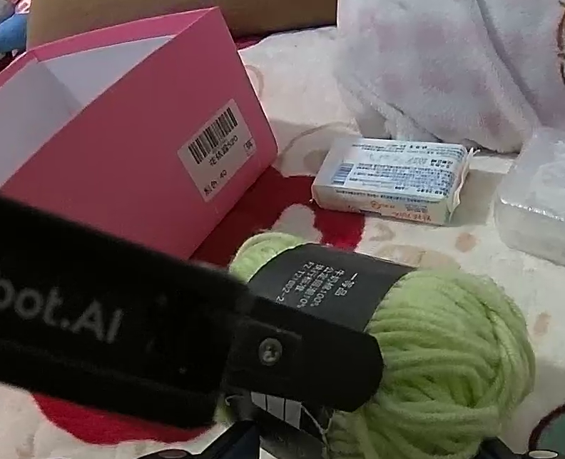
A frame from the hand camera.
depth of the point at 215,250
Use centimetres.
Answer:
It's about 30.6 centimetres away.
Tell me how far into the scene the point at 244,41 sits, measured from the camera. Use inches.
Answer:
Its depth is about 20.0 inches.
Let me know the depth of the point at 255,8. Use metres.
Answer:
0.476 metres, roughly.
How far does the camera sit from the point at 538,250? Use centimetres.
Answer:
I'd say 22.2 centimetres.
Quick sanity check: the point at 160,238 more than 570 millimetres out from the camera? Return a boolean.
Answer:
False
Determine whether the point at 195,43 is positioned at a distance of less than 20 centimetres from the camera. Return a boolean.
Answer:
False
